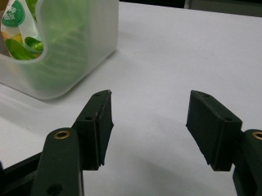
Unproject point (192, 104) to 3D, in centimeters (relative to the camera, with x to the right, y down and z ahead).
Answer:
(3.5, 0.4, 10.0)

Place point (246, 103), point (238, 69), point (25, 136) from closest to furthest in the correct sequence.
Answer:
1. point (25, 136)
2. point (246, 103)
3. point (238, 69)

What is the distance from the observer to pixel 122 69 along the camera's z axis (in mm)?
213

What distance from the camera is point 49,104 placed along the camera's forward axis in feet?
0.567

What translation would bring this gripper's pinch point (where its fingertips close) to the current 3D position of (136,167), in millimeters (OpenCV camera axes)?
(-7, 41, 14)

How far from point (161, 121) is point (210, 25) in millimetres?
238

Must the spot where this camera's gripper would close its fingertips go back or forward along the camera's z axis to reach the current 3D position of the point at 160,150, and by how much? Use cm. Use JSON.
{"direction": "forward", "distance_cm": 2.4}

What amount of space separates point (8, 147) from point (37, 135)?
0.021 meters

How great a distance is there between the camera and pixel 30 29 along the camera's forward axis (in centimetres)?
14.4

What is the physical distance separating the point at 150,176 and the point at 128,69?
12.9 cm

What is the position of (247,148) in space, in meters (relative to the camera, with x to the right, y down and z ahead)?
(0.044, 0.019, 0.066)

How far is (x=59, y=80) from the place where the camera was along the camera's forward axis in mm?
160

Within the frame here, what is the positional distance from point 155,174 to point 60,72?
0.373 ft

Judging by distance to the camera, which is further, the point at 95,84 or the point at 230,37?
the point at 230,37

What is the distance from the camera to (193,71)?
20.7cm

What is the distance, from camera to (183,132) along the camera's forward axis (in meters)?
0.147

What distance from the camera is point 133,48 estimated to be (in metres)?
0.249

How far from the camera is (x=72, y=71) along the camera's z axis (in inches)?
6.66

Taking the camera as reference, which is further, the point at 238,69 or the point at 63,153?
the point at 238,69

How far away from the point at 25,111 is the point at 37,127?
0.089ft

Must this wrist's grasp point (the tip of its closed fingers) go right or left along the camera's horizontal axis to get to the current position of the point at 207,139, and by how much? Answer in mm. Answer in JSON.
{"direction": "right", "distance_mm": 26}

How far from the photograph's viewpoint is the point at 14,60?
13.7cm

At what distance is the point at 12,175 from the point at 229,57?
25.1 cm

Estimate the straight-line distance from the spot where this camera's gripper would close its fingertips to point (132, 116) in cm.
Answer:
5.0

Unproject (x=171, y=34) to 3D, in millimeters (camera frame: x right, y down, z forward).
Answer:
(64, -100, 278)

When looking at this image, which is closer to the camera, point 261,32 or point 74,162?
point 74,162

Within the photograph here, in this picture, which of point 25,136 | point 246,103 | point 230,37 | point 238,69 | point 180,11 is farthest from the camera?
point 180,11
